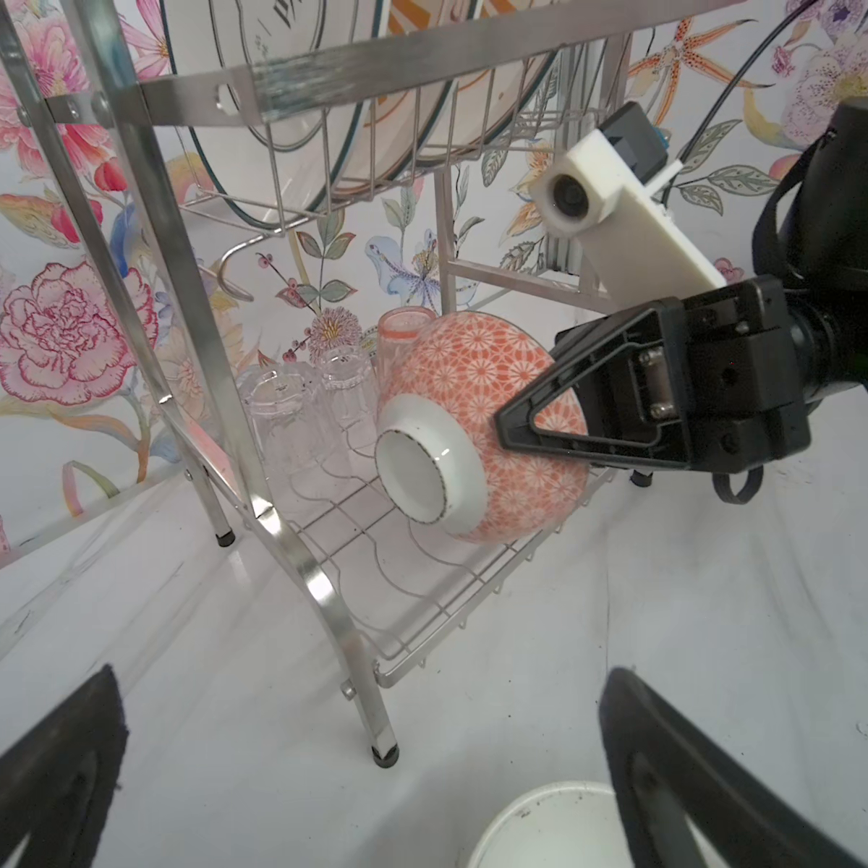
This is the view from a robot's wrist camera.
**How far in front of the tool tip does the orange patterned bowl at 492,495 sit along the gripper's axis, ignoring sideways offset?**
11.2cm

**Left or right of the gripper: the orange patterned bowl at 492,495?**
right

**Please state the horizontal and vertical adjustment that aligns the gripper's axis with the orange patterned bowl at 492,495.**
right 5.8cm / down 3.3cm

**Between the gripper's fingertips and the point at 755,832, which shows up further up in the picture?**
the gripper's fingertips

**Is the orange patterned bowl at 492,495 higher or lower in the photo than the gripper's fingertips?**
higher

